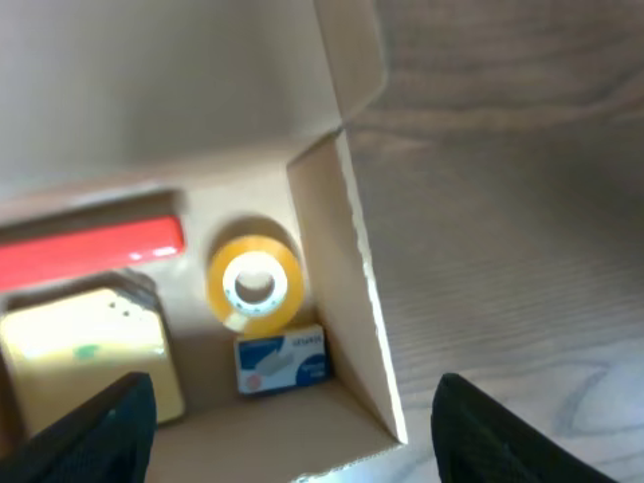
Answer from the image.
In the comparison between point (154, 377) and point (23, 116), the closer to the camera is point (23, 116).
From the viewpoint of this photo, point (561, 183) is three hundred nineteen millimetres away.
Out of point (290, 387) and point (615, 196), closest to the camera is point (290, 387).
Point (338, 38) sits one hundred fifty-eight millimetres from the camera.
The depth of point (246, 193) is two hundred fifty-seven millimetres.
